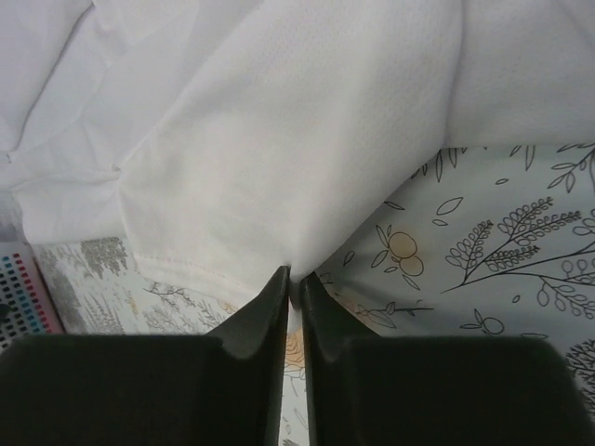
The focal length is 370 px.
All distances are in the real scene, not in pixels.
How far apart, point to point, are pixel (388, 191) and pixel (313, 79)? Reply in plain English. It's about 0.040 metres.
I need to know: is pixel (313, 79) nearer the camera than pixel (99, 338) is? no
Camera-wise, pixel (269, 101) or pixel (528, 14), which is closer? Reply in plain English. Pixel (528, 14).
Tell me how far into the scene pixel (384, 24) sits, measured from the camera. Reply in plain English. Around 0.088 metres.
With pixel (388, 191) as zero, what's the depth of pixel (154, 144)? Reply in plain English. That's about 0.049 metres.
